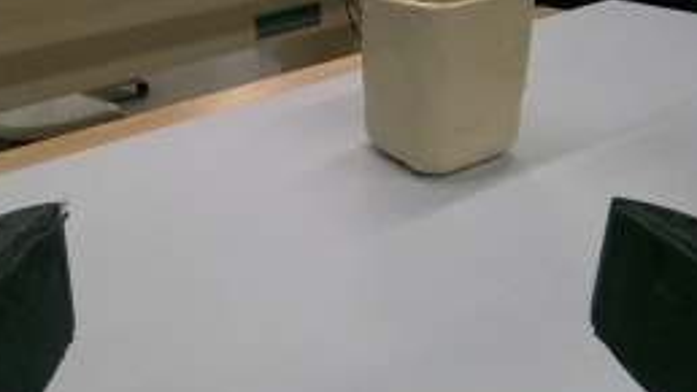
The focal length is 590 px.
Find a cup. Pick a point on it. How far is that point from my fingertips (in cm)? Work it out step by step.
Where the fingertips would meet: pixel (321, 230), depth ≈ 11.4 cm
Cup: pixel (447, 17), depth ≈ 31.1 cm
Ahead = object depth − fingertip depth = 31.1 − 11.4 = 19.7 cm
Right of the fingertips ≈ 8.4 cm
Down from the fingertips ≈ -10.0 cm
Distance = √(ahead² + right² + down²) = √(19.7² + 8.4² + (-10.0)²) = 23.6 cm
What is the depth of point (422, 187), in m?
0.358
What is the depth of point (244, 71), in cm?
233.8
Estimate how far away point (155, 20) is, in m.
1.473
